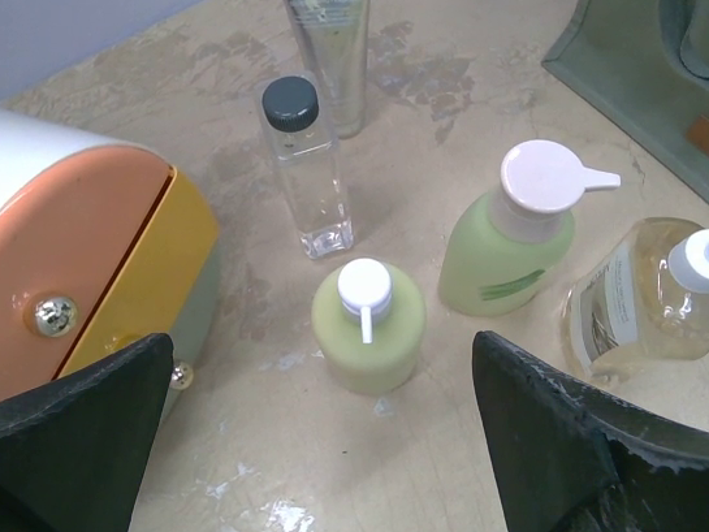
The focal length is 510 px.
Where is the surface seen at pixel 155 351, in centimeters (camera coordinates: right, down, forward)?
(-5.3, 2.3, 13.5)

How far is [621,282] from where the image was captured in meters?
0.320

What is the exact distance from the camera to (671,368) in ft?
1.367

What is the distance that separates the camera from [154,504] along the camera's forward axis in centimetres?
40.0

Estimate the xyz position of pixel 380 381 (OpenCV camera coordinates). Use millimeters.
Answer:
(19, 83, 366)

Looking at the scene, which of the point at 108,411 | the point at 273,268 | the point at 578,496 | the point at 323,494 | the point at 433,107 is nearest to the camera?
the point at 578,496

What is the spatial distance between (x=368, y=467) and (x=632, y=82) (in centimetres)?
44.6

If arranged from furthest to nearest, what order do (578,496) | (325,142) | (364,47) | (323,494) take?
(364,47) > (323,494) > (325,142) > (578,496)

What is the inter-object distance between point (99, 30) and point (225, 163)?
24.4 cm

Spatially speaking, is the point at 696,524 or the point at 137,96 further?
the point at 137,96

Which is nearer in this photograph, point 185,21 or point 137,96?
point 137,96

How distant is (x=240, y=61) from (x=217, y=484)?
1.446ft

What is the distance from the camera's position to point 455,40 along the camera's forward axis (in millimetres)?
563

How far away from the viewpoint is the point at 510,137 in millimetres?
511

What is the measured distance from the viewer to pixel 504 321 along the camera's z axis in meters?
0.440

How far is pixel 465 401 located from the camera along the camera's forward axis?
0.417 metres

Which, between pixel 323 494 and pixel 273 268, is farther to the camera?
pixel 273 268

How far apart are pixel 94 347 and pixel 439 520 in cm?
27.7

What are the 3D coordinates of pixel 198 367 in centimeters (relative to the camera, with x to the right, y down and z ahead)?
(-13.6, 8.8, 43.9)

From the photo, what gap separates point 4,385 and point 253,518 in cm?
22.8

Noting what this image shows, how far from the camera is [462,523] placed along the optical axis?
38.3 cm

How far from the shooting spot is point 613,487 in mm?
73

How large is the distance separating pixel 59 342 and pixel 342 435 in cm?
23.2
